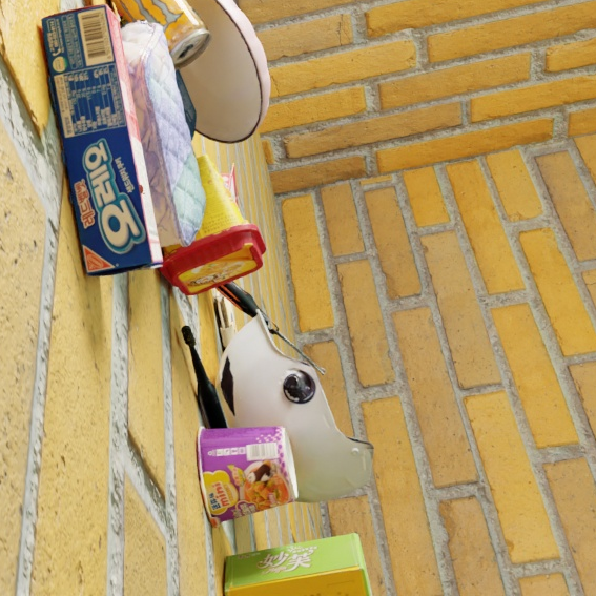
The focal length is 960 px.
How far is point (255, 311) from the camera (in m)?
1.36
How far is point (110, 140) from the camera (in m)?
0.73
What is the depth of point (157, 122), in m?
0.85
